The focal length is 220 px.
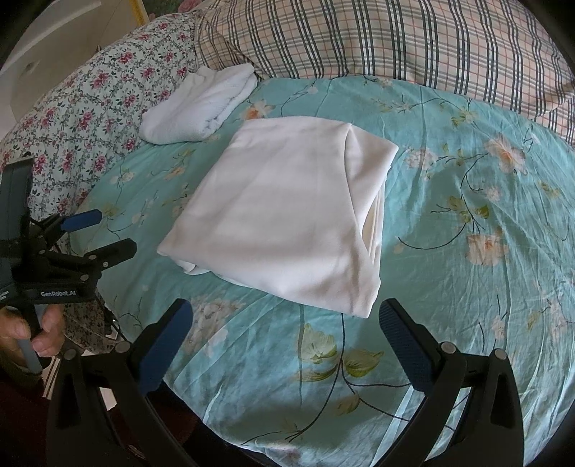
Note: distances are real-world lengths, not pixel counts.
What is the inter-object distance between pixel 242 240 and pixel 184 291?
11.3 cm

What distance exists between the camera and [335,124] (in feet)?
1.008

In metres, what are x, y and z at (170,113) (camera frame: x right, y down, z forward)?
(-0.370, -0.399, 0.563)

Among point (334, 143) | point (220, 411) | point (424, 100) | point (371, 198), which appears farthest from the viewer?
point (424, 100)

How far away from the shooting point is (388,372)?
0.488ft

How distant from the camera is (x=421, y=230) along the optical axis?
0.777 ft

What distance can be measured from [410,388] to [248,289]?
0.643ft

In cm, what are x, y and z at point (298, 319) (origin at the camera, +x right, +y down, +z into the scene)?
(1.3, 8.1, 20.6)

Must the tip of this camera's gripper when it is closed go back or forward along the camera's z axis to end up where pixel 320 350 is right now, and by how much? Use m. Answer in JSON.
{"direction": "forward", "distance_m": 0.055}

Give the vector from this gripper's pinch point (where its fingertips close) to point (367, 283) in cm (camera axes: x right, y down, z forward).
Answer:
(7.1, 0.5, 5.2)

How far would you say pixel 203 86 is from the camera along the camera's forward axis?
58.0 centimetres

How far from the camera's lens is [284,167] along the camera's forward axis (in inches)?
11.01

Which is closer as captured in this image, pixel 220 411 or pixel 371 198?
pixel 220 411

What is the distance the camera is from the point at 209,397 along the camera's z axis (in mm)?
176

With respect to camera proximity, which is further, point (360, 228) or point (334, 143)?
point (334, 143)

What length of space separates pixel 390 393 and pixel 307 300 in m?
0.118

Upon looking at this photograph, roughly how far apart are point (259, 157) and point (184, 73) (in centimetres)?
67.2

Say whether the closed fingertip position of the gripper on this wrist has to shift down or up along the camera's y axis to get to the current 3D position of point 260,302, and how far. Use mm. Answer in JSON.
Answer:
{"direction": "down", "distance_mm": 33}

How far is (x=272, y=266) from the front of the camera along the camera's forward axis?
0.666 feet

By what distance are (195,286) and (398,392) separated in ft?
0.822

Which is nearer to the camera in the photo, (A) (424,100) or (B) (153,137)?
(A) (424,100)

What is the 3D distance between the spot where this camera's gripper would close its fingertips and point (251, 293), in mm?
116

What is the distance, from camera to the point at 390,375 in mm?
146

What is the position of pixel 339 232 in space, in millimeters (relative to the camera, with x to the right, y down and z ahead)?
(55, -4, 216)

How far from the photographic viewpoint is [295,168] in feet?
0.903

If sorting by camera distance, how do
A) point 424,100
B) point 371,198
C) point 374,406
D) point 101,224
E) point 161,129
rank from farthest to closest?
1. point 161,129
2. point 101,224
3. point 424,100
4. point 371,198
5. point 374,406

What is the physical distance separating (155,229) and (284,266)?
280 millimetres
